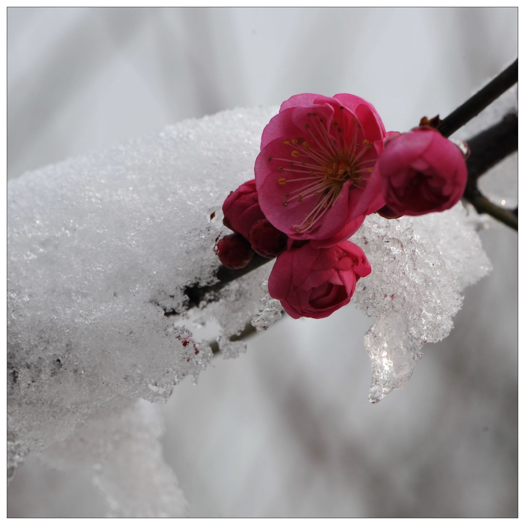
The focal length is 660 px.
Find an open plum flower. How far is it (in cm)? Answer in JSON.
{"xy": [320, 167], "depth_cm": 11.8}
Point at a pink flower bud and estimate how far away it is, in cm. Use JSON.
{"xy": [317, 278], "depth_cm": 10.7}
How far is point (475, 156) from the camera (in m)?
0.170
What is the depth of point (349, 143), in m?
0.111
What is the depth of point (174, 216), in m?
0.139
